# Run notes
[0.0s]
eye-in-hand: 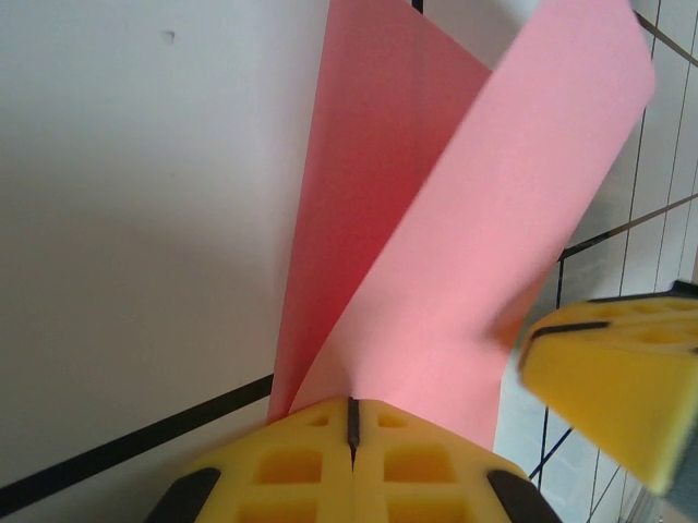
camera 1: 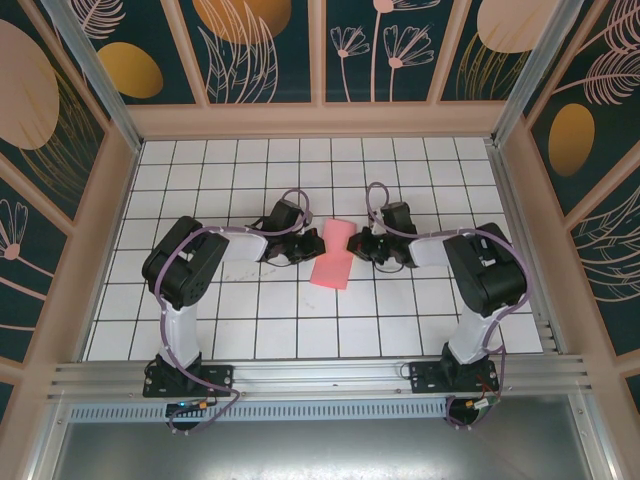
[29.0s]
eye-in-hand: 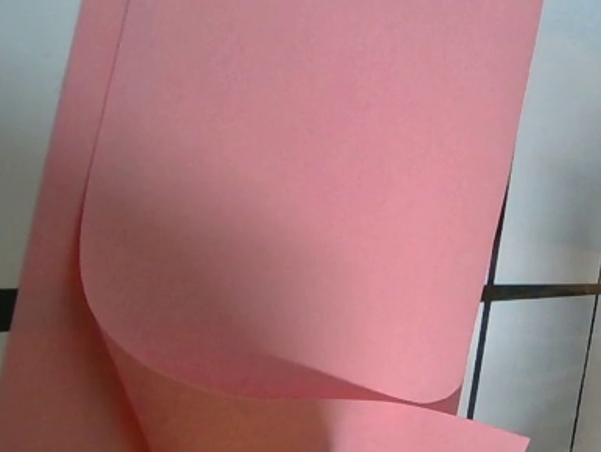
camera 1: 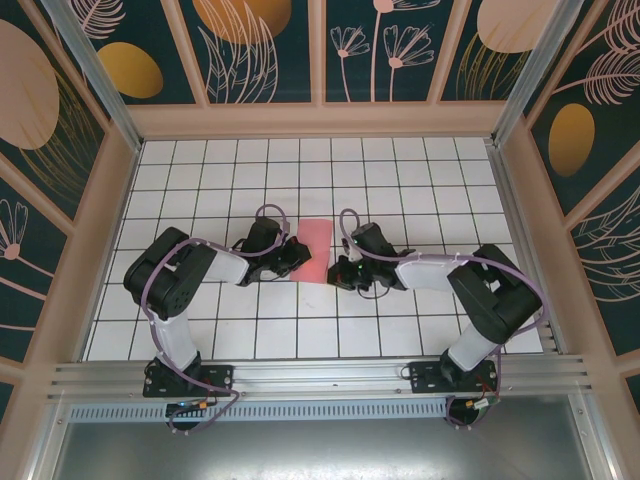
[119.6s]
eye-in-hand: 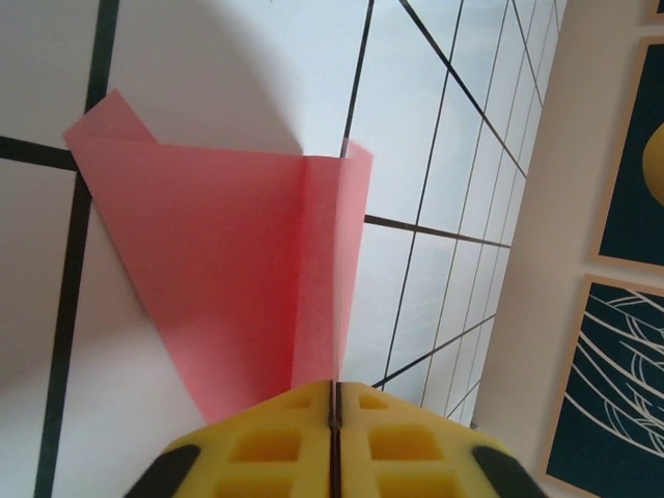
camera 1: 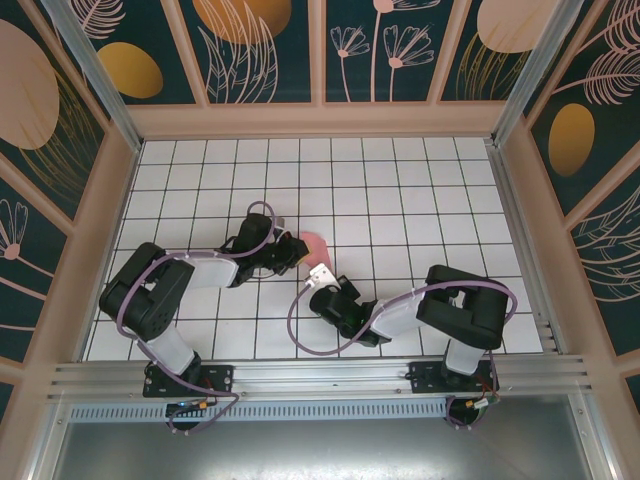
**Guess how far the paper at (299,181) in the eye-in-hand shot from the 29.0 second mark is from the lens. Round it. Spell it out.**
nine centimetres

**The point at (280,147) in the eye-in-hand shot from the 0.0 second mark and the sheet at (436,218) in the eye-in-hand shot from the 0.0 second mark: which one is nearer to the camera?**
the point at (280,147) in the eye-in-hand shot from the 0.0 second mark

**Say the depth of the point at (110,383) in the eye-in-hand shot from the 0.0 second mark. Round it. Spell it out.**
six centimetres

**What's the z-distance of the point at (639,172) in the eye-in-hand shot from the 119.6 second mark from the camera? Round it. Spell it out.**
fifty-eight centimetres

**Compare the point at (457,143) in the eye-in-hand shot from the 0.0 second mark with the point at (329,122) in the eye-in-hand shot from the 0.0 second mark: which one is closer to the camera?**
the point at (329,122) in the eye-in-hand shot from the 0.0 second mark

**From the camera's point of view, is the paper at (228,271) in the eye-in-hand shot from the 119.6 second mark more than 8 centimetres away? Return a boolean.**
true

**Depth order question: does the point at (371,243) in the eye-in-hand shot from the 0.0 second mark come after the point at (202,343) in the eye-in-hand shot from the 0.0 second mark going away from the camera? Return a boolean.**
true

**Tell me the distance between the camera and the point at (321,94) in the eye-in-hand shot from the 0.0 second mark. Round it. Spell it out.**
eight centimetres

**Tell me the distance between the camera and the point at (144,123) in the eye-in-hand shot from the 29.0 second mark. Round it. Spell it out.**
seven centimetres

